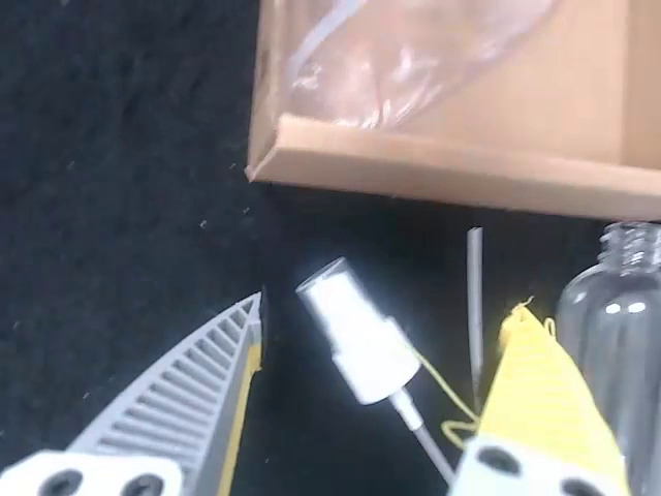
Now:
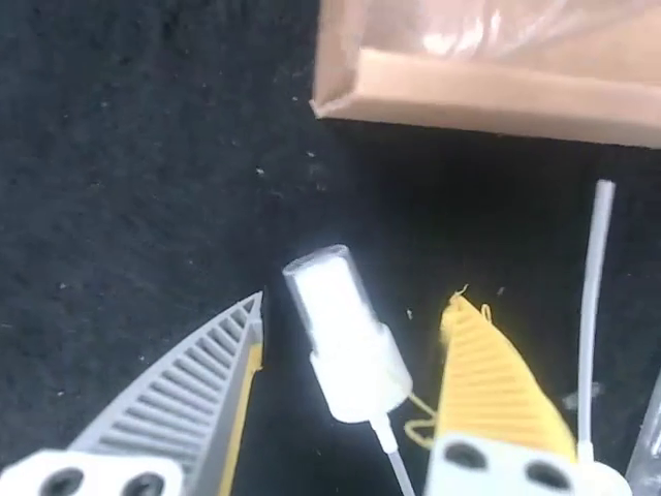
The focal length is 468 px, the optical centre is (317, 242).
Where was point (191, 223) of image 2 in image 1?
[141, 267]
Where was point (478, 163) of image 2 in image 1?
[382, 219]
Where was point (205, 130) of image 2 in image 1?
[156, 189]
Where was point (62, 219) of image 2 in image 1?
[23, 263]
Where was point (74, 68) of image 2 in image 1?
[47, 137]
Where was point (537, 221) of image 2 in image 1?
[432, 266]
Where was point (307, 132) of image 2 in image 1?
[242, 193]
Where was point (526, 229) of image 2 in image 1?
[424, 272]
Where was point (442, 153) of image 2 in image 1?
[353, 210]
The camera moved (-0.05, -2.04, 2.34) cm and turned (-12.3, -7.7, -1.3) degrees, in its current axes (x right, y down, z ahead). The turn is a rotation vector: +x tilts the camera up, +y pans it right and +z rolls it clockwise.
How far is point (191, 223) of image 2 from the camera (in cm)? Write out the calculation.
Same point in image 1: (141, 267)
Lens distortion: small
Corrected for the turn = (141, 267) rotated by (12.3, 7.7, 1.3) degrees = (209, 164)
Shift in y = 164 - 223 = -59 px
Pixels from centre = 164 - 242 = -78 px
Depth = (focal length * move down - pixels from centre * move ahead) / shift = (468 * (-2.04) - (-78) * 2.34) / (-59) = (-954.72 - (-182.52)) / (-59) = -772.2 / (-59) = 13.1 cm
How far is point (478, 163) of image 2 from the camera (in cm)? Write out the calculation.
Same point in image 1: (382, 219)
Lens distortion: small
Corrected for the turn = (382, 219) rotated by (12.3, 7.7, 1.3) degrees = (453, 116)
Shift in y = 116 - 163 = -47 px
Pixels from centre = 116 - 242 = -126 px
Depth = (focal length * move down - pixels from centre * move ahead) / shift = (468 * (-2.04) - (-126) * 2.34) / (-47) = (-954.72 - (-294.84)) / (-47) = -659.88 / (-47) = 14.0 cm
